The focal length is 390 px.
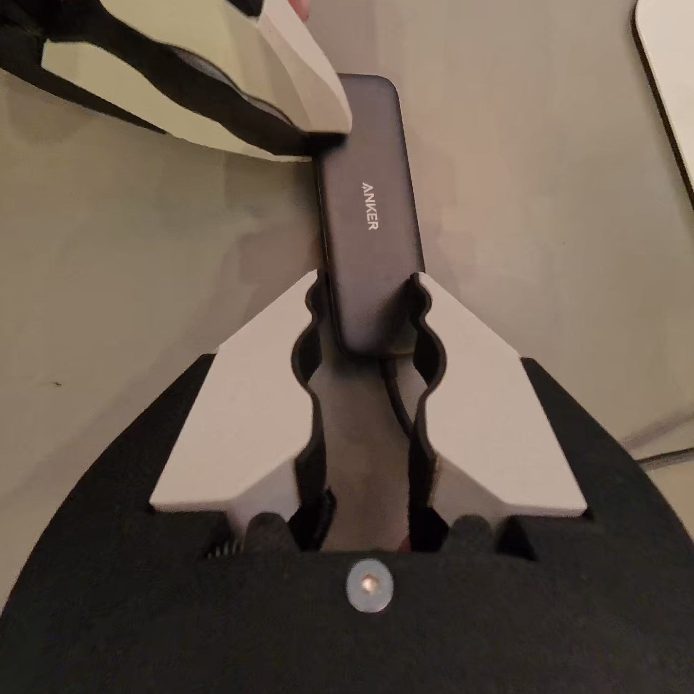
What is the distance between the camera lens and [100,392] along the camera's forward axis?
0.531 ft

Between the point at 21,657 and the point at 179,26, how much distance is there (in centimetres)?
13.4

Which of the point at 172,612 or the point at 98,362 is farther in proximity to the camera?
the point at 98,362

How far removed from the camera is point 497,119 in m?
0.168

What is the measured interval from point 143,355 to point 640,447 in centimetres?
20.4

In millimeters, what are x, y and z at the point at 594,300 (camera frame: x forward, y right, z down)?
(162, 107, -20)

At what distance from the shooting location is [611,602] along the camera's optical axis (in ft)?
0.173

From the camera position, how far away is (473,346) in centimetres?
9.6

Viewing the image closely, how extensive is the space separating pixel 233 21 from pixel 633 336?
183 mm

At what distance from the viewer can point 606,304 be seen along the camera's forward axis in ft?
0.531

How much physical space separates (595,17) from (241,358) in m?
0.231

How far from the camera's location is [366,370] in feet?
0.530

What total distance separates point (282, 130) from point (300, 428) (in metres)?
0.128

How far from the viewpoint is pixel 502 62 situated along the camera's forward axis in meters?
0.170

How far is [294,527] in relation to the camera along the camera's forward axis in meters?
0.157

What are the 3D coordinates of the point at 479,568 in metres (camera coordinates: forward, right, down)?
(0.053, 0.018, 0.029)

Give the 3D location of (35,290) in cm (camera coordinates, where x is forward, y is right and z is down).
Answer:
(16.5, -12.6, -2.4)

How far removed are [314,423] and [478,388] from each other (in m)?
0.036

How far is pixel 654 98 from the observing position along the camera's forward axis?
16.8cm
